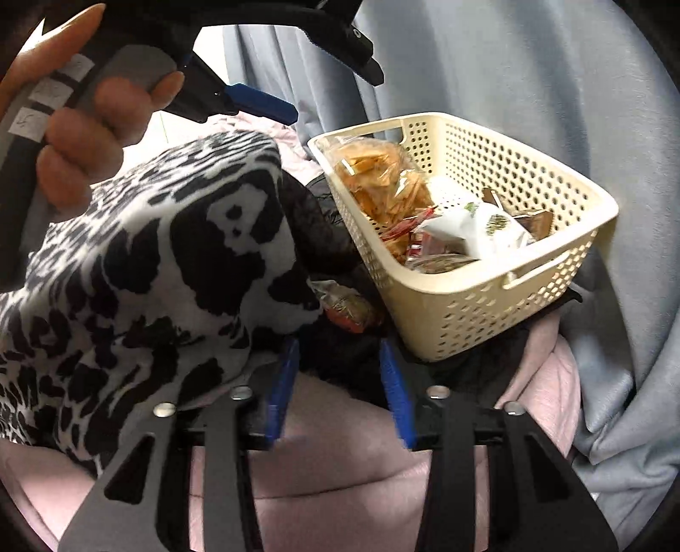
> Which sits in front relative to the camera, the point at column 356, row 147 or the point at column 450, row 258?
point at column 450, row 258
> In this picture, how far from the camera is the point at column 260, row 367 (inches)?
3.7
> Roughly how much farther back than the point at column 127, row 288 is the point at column 557, row 325 (inches)?
3.1
> For this image, determine the depth of the point at column 193, row 194. Report lengths in inches.
4.2
> I'd like to know the distance between the point at column 450, row 258 and the point at column 189, row 253. Report lengths in inches.
6.4
> how far is it the point at column 127, row 288 to the point at column 356, row 147
Report lengths in inches.
8.1
> How far apart, point to point, are the point at column 260, row 367 and the point at column 193, row 194 (inches)?
3.4
> Find the distance between the point at column 189, row 253 and the camera. Report lengths in inches.
4.0
